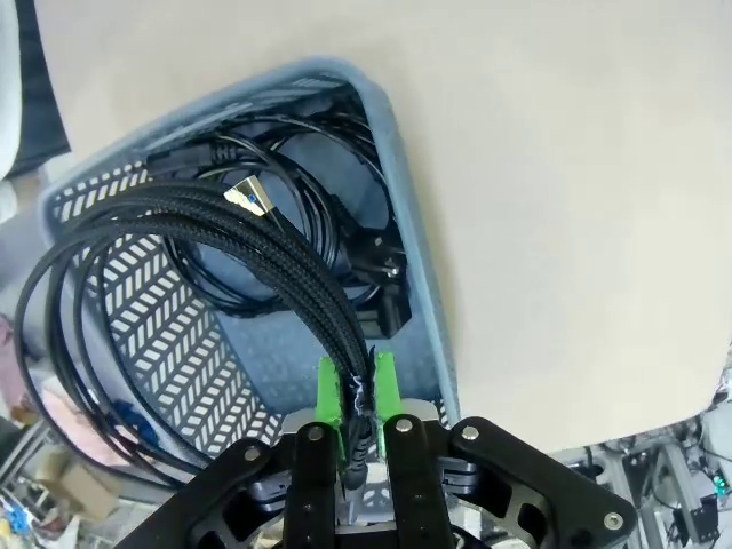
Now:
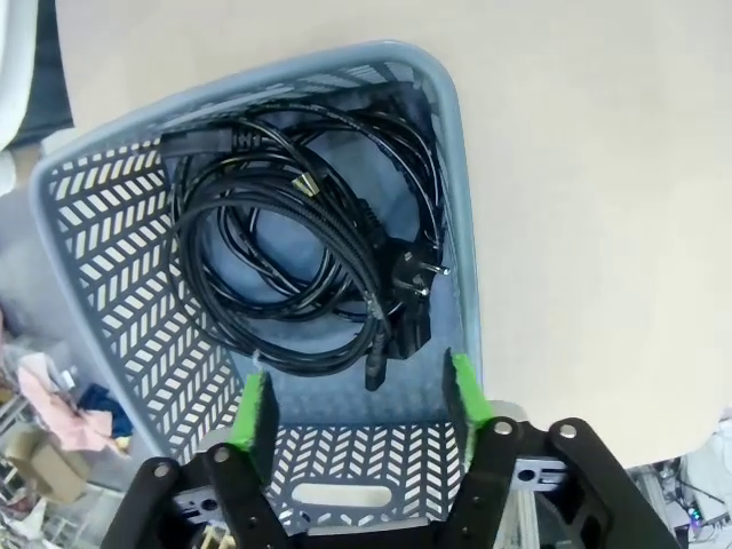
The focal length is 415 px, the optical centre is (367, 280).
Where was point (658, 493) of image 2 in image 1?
[682, 464]
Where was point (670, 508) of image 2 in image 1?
[696, 478]
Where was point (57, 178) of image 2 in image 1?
[60, 203]
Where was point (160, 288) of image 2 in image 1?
[162, 293]
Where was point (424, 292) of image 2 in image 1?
[397, 274]
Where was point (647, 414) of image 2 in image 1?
[642, 378]
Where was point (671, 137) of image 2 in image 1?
[627, 103]
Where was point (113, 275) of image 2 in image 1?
[118, 283]
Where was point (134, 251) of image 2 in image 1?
[136, 261]
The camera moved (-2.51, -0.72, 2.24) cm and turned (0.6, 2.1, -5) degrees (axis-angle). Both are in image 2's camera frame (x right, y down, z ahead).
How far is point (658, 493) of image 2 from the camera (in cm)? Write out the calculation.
Match in image 1: (682, 464)
Lens distortion: too large to triangulate
Depth ≈ 138.8 cm
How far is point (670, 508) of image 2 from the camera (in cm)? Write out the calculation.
Match in image 1: (696, 478)
Lens distortion: too large to triangulate
Depth ≈ 137.5 cm
